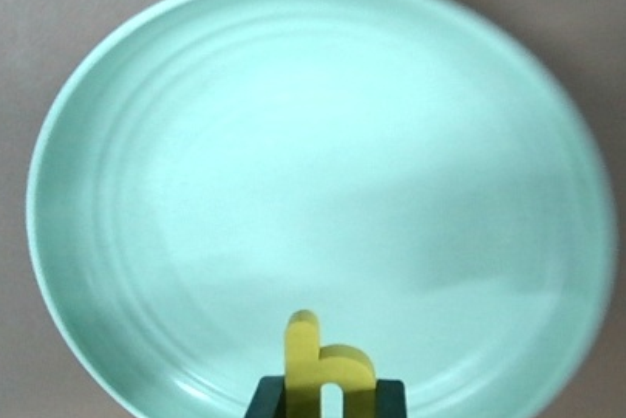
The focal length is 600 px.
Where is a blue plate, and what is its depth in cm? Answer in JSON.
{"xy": [326, 143], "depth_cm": 20.9}
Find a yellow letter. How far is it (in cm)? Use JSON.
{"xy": [313, 367], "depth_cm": 15.1}
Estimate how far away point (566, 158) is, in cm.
19.0
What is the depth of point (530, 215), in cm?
21.2
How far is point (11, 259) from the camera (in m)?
0.24
